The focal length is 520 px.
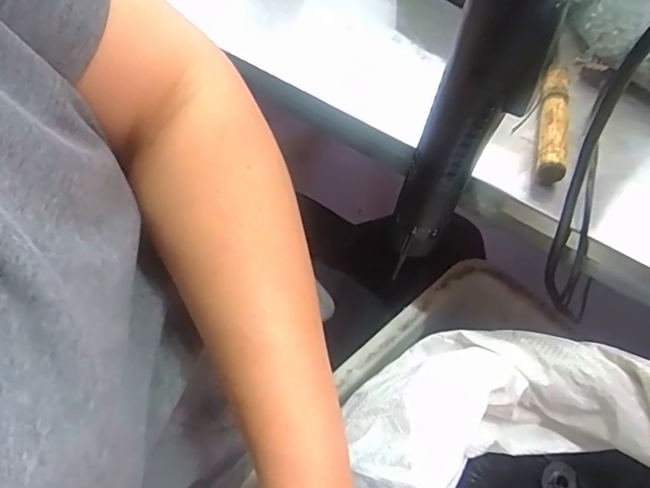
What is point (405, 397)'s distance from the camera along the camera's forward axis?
11.79 inches

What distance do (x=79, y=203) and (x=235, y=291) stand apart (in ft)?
0.24

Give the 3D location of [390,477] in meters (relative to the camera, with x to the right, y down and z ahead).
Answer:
(0.035, 0.124, 0.274)

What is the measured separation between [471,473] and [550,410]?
0.07 meters

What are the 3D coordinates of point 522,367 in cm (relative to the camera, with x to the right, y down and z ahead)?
(12.0, 7.5, 31.2)

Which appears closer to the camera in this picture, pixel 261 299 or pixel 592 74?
pixel 261 299

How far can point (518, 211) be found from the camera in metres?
0.30

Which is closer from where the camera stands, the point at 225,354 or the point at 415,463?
the point at 225,354

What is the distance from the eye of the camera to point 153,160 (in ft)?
0.77

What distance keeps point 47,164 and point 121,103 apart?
0.172 feet

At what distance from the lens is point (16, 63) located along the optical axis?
0.597 feet

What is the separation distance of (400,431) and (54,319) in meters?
0.20

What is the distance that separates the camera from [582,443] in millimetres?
335

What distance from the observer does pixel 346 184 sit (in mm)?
674

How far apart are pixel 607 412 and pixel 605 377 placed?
0.02m

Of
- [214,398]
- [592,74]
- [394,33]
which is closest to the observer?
[214,398]

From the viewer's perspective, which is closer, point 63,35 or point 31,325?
point 31,325

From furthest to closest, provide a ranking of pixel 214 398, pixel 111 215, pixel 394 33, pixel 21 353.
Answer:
pixel 394 33 > pixel 214 398 > pixel 111 215 > pixel 21 353

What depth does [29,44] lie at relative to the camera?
0.609ft

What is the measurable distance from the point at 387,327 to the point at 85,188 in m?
0.27

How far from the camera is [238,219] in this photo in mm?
231

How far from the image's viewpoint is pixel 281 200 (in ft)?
0.81

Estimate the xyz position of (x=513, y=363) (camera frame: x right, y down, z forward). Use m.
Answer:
(0.114, 0.072, 0.312)
